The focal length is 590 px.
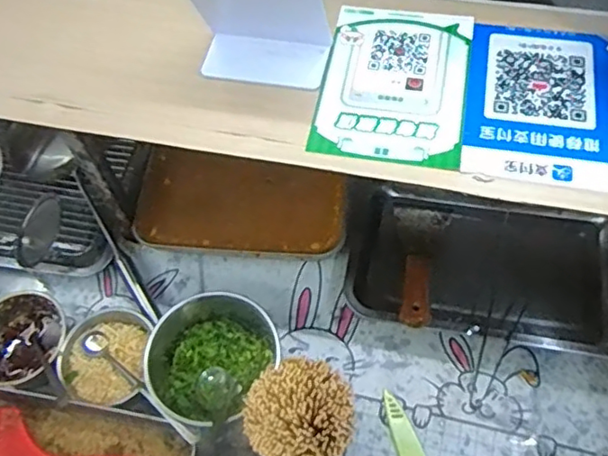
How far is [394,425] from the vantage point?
0.620 metres

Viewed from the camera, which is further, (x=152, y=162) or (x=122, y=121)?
(x=152, y=162)

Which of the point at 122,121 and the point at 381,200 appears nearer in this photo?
the point at 122,121

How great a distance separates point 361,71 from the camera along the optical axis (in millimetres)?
526

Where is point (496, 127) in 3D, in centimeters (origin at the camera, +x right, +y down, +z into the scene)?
(15.9, -8.3, 48.4)

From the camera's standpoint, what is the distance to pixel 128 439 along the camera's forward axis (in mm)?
618

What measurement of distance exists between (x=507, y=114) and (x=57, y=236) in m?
0.535

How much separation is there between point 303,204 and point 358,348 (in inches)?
7.37

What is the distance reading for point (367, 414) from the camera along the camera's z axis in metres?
0.631

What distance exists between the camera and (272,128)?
498 millimetres

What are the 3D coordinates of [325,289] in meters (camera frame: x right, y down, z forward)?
(0.026, 0.074, 0.707)

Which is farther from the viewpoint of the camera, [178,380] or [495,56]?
[178,380]

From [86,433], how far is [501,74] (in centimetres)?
54.6

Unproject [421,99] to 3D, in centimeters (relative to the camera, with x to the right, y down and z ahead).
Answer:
(10.2, -11.1, 50.6)

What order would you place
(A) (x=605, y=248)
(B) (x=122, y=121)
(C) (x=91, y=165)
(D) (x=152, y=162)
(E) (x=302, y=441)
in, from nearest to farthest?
(E) (x=302, y=441) < (B) (x=122, y=121) < (C) (x=91, y=165) < (A) (x=605, y=248) < (D) (x=152, y=162)

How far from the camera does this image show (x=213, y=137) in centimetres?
50.4

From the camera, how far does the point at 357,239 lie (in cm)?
70.8

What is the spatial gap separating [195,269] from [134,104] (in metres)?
0.263

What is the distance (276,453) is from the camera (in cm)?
46.8

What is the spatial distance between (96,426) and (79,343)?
0.091m

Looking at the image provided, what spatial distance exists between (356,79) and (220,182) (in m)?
0.296

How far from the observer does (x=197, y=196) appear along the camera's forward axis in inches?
29.90

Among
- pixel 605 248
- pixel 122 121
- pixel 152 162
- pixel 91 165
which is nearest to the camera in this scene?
pixel 122 121
